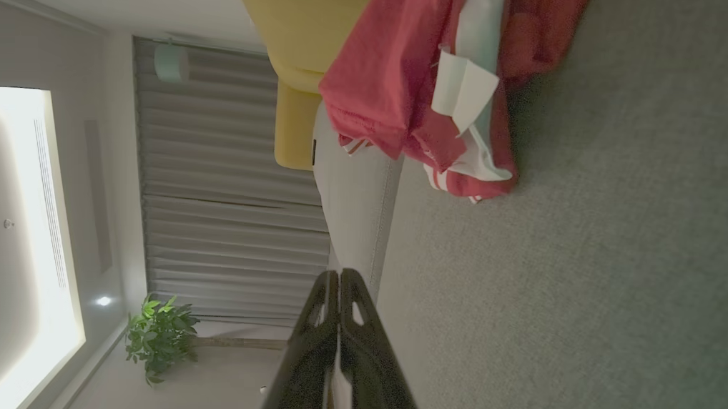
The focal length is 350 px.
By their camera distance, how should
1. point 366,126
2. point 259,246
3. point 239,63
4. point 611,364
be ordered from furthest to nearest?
point 259,246 → point 239,63 → point 366,126 → point 611,364

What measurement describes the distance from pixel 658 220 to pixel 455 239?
0.131m

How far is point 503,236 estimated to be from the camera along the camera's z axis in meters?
0.199

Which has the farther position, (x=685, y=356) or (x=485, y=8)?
(x=485, y=8)

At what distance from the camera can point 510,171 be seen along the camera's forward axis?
19.1 cm

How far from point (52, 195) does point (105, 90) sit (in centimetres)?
122.8

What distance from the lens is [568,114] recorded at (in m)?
0.171

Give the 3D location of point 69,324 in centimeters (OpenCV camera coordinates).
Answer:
(-279.1, 111.2, 295.5)

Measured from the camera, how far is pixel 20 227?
2457mm

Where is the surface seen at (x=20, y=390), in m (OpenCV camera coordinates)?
(-2.616, 1.389, 2.237)

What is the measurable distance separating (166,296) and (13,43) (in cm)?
279.1

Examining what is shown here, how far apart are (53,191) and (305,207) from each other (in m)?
2.276

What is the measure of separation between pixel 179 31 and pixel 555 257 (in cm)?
345.6

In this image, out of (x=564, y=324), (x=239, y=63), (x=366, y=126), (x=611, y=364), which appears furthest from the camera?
(x=239, y=63)

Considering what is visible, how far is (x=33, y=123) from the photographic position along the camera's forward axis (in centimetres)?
255.1

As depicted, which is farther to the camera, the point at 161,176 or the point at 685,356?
the point at 161,176

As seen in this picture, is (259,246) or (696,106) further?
(259,246)

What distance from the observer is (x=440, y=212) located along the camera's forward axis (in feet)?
0.913

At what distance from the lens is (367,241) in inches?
27.28

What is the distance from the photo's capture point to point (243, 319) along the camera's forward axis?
4184 mm

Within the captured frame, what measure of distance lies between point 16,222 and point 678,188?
3.574 m

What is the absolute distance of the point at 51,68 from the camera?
2.584 metres

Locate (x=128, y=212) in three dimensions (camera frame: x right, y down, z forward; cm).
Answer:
(-254.5, 6.8, 362.0)
